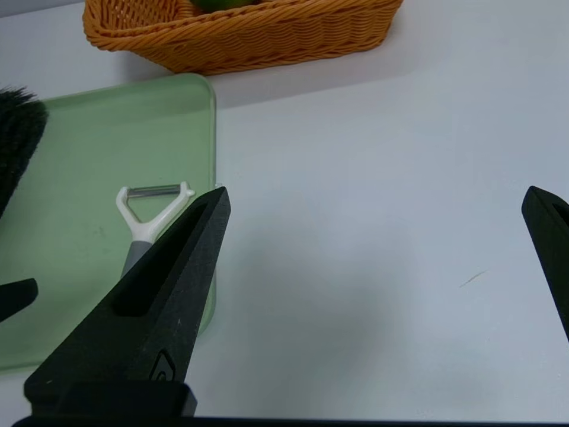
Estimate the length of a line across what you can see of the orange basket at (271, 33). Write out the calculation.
Real size ~ 26.2 cm
Edges: (86, 37), (385, 37)
Size in pixels = 385 - 86 = 299 px
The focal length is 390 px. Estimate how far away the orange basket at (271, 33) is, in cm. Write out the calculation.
Depth = focal length * real size / size in pixels = 390 * 26.2 / 299 = 34.2 cm
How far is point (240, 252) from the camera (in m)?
0.318
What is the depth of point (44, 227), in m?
0.346
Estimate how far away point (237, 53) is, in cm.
36.4
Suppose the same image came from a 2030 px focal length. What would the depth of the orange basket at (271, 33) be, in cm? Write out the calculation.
Depth = focal length * real size / size in pixels = 2030 * 26.2 / 299 = 177.9 cm
